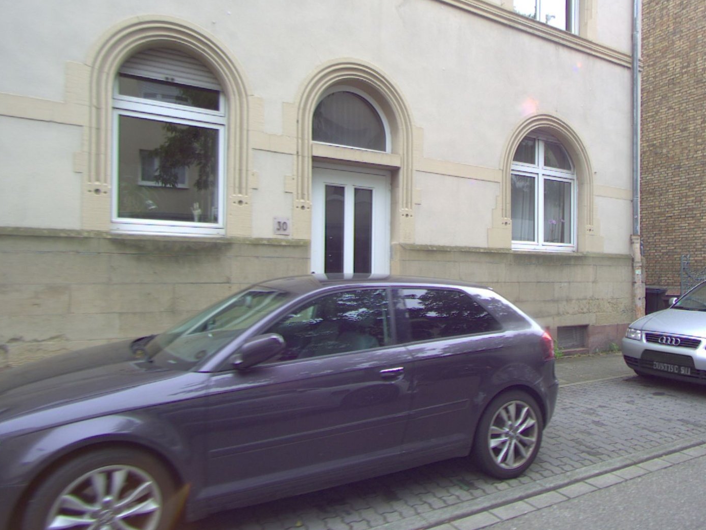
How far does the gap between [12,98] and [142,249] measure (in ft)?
5.72

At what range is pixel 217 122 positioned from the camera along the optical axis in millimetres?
6122

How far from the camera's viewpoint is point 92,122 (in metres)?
5.32

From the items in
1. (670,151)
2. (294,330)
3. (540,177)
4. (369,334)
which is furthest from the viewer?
(670,151)

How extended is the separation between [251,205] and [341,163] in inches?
57.3

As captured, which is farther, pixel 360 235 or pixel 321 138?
pixel 360 235

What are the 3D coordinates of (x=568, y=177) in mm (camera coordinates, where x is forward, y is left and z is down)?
(8891, -3933, -1528)

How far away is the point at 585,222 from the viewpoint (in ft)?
28.7

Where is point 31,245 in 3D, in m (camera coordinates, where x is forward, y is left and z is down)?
(4.99, 3.01, -0.18)

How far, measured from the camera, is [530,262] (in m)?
7.99

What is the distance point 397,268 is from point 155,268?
3027 mm

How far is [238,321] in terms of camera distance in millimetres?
2928

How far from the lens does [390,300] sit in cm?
347

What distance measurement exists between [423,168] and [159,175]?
492cm

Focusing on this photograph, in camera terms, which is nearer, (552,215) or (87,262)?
(87,262)

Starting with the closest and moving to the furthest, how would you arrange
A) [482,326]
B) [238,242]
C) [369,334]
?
[482,326] < [369,334] < [238,242]

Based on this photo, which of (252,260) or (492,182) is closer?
(252,260)

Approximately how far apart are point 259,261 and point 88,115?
2.21 m

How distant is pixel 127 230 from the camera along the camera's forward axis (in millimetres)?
5343

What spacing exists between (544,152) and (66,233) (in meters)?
7.63

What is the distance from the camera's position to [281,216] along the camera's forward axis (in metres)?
6.14

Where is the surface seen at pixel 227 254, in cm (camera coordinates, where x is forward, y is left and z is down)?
(582, 141, -12)

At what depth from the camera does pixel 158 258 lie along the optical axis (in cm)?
549
